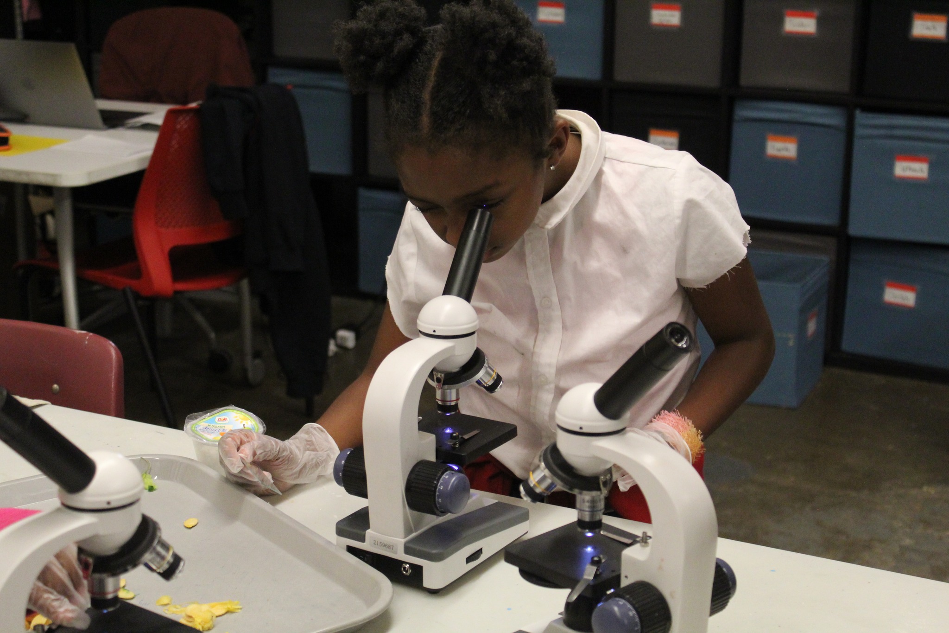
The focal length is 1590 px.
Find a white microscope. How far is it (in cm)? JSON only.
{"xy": [430, 448], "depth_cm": 152.0}
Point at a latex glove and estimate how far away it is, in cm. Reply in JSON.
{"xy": [276, 458], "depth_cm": 165.2}
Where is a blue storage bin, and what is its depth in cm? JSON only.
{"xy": [788, 322], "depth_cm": 302.8}
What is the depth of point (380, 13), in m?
1.609
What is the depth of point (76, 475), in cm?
131.3
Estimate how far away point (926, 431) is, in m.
2.943
